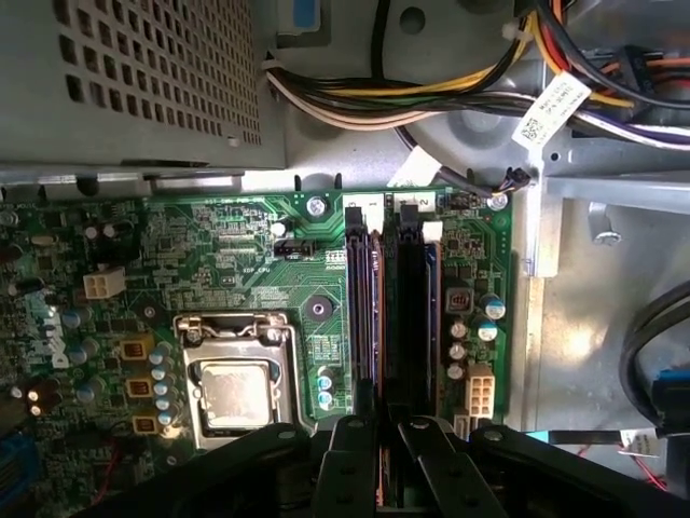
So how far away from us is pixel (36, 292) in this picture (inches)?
7.4 in

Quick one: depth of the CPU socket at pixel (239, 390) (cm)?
18.8 cm

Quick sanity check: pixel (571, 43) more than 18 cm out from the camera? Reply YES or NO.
NO

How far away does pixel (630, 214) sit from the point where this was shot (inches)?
7.3 in

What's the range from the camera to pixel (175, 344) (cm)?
18.9 cm

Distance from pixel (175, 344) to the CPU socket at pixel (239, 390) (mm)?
35 mm

